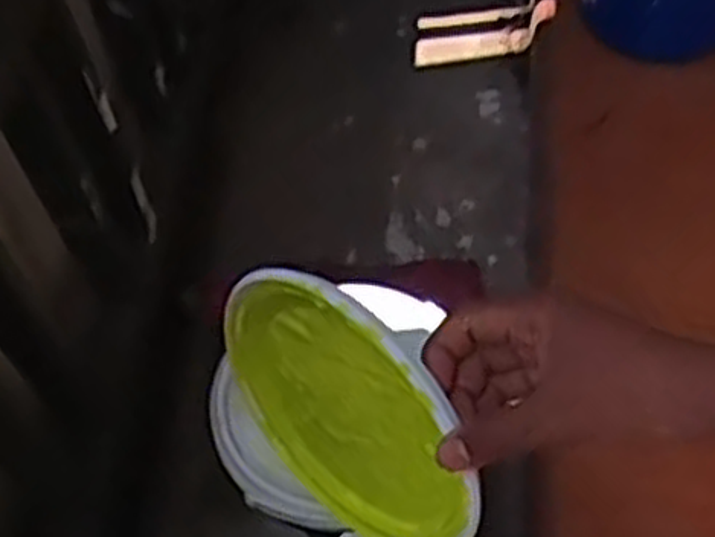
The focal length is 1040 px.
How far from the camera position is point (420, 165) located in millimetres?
1137

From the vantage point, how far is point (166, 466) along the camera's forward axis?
2.894ft

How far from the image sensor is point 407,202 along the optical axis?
1110mm

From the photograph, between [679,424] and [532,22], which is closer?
[679,424]

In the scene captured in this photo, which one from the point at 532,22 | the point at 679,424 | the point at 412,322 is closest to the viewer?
the point at 679,424

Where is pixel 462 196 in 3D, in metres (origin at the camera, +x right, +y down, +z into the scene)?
(0.112, -0.075, 1.105)

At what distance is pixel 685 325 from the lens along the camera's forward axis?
1011 mm

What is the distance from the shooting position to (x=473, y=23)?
1257mm

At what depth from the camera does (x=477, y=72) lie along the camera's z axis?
3.979ft

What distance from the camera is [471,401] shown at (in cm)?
49.8

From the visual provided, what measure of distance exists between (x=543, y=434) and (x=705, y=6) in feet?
2.22

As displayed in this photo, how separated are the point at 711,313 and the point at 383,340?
61.5 centimetres

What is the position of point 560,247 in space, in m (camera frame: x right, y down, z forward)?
(0.208, -0.021, 1.057)

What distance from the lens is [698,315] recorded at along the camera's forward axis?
3.285 feet

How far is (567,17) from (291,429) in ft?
2.46

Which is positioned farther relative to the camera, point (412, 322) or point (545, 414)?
point (412, 322)

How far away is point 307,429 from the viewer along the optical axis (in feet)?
1.97

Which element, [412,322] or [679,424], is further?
[412,322]

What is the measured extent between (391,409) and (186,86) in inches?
21.85

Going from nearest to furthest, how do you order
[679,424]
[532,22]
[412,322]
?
1. [679,424]
2. [412,322]
3. [532,22]

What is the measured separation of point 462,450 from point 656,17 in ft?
2.30

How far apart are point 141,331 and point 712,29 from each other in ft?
2.03

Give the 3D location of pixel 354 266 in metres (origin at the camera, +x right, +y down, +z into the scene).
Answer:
(-0.001, -0.001, 1.044)
